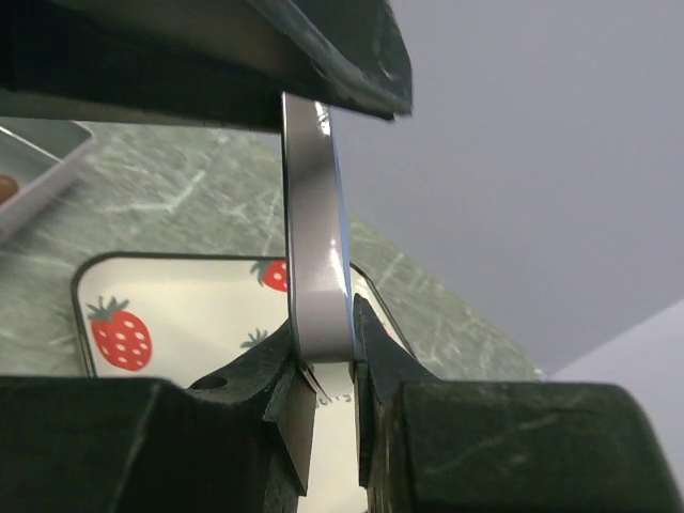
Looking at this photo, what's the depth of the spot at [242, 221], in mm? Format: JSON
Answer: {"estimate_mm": 500}
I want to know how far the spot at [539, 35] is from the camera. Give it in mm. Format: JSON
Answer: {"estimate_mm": 531}
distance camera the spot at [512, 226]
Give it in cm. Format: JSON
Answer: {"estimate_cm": 67.1}
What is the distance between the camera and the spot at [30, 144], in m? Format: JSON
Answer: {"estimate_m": 0.372}
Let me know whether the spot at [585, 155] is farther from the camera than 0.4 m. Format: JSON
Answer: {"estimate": true}
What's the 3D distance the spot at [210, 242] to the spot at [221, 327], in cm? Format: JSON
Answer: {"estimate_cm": 10.8}
